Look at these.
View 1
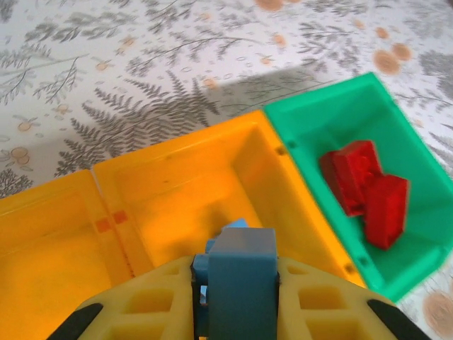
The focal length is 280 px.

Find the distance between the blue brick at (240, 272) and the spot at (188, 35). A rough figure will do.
The direct distance between the blue brick at (240, 272) and the spot at (188, 35) works out to 0.30 m.

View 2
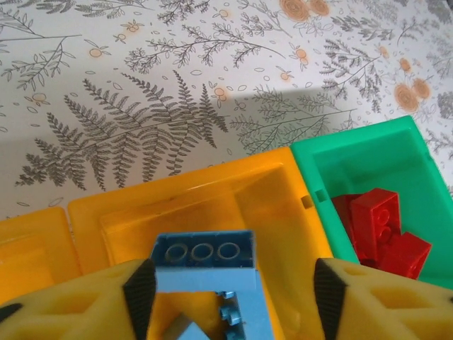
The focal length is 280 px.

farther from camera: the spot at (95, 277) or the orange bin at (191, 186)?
Between the spot at (95, 277) and the orange bin at (191, 186), the more distant from the lens is the orange bin at (191, 186).

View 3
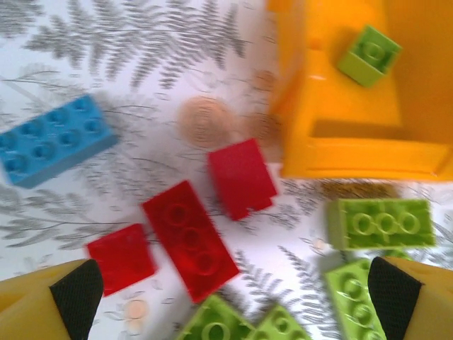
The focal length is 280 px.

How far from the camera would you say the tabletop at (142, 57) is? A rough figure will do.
The tabletop at (142, 57) lies at roughly 0.20 m from the camera.

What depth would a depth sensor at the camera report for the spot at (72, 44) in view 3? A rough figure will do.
Measured from the camera, the spot at (72, 44) in view 3 is 0.20 m away.

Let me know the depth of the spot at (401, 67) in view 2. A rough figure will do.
The spot at (401, 67) in view 2 sits 0.36 m from the camera.

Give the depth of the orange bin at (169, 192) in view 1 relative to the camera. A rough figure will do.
The camera sees the orange bin at (169, 192) in view 1 at a depth of 0.24 m.

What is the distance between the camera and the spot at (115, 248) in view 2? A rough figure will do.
In camera coordinates, the spot at (115, 248) in view 2 has a depth of 0.18 m.

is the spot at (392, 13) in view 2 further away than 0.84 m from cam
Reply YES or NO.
NO

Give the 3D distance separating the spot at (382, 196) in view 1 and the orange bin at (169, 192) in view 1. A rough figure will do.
As the crow flies, the spot at (382, 196) in view 1 to the orange bin at (169, 192) in view 1 is 0.18 m.

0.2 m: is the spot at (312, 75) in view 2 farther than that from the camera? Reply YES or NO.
YES

